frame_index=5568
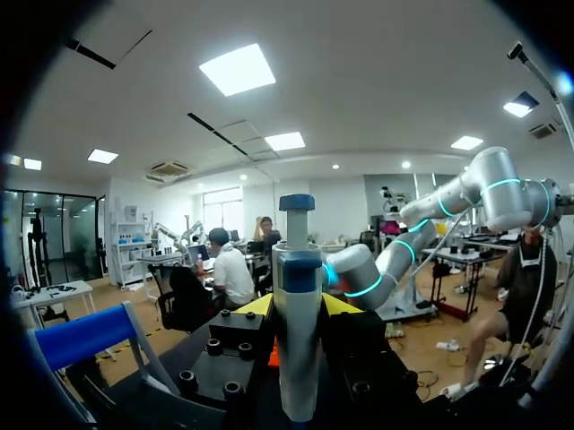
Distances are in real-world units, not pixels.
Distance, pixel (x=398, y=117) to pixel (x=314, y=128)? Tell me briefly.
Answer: 1.31 m or so.
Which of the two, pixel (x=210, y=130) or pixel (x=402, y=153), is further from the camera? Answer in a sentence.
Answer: Pixel (x=402, y=153) sits farther back.
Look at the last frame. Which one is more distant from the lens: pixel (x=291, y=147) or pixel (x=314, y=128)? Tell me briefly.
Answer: Pixel (x=291, y=147).
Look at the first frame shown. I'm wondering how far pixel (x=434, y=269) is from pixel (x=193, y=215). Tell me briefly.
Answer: Estimated: 6.83 m.
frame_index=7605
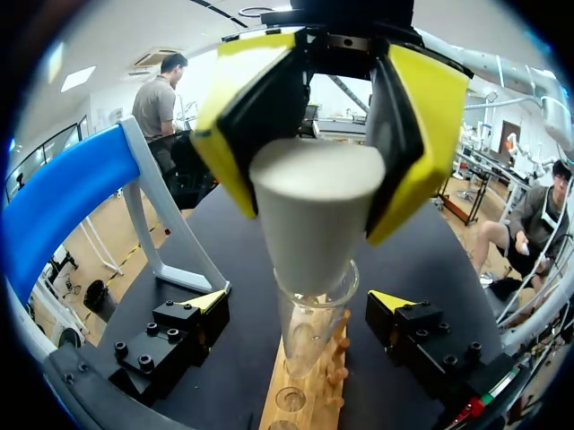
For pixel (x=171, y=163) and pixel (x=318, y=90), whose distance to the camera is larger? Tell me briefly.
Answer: Looks like pixel (x=318, y=90).
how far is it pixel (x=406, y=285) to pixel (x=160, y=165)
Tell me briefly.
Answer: About 1.47 m.
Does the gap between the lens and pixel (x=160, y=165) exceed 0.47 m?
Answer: yep
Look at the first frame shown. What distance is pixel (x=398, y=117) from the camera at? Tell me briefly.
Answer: Depth: 2.19 m.
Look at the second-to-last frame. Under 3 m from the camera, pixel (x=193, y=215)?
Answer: nope
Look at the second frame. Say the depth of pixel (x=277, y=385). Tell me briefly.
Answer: Depth: 0.15 m.
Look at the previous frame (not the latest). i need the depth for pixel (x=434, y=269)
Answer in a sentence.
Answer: The camera is 3.04 m from pixel (x=434, y=269).
